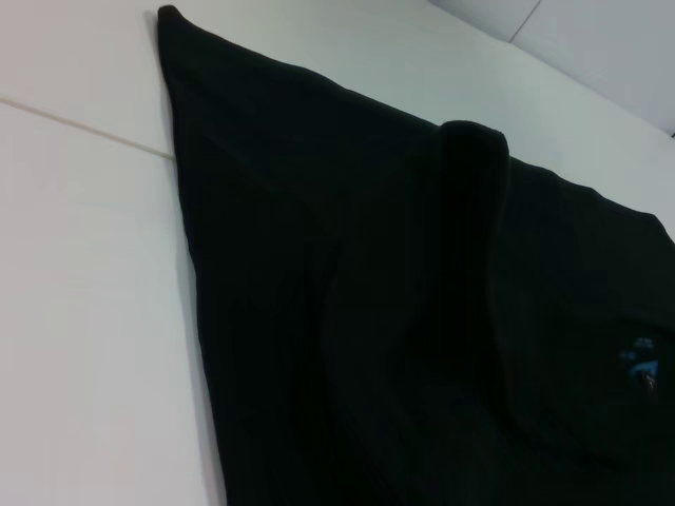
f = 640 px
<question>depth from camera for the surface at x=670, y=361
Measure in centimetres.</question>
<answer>43.5 cm</answer>
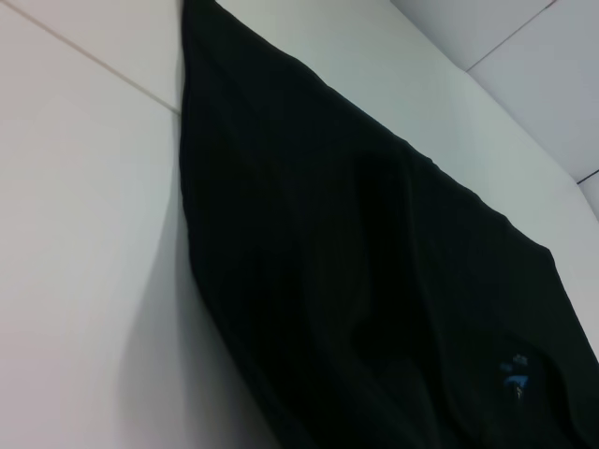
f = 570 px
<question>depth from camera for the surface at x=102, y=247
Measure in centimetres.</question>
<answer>23.3 cm</answer>
